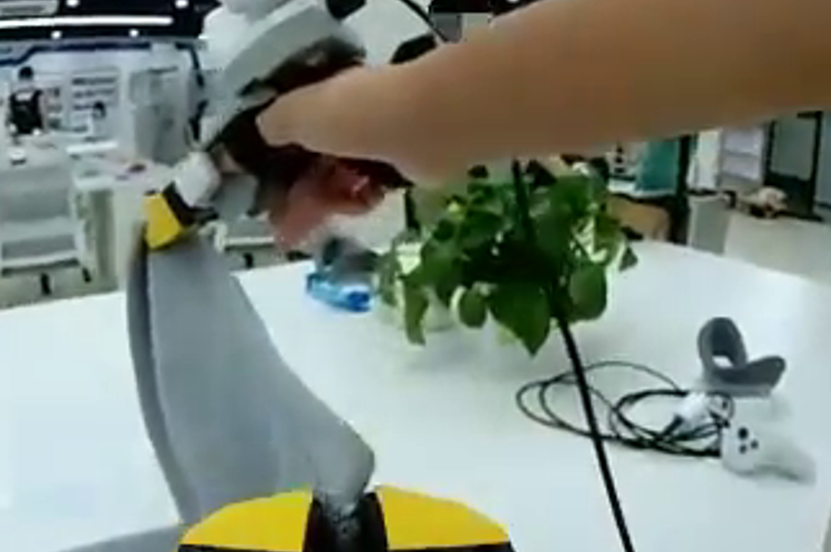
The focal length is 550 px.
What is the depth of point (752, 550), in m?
0.385
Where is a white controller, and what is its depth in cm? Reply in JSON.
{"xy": [749, 455], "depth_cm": 50.5}
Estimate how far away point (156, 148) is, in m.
3.527
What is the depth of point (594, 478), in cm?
54.1
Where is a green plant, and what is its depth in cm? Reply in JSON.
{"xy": [478, 261], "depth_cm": 77.6}
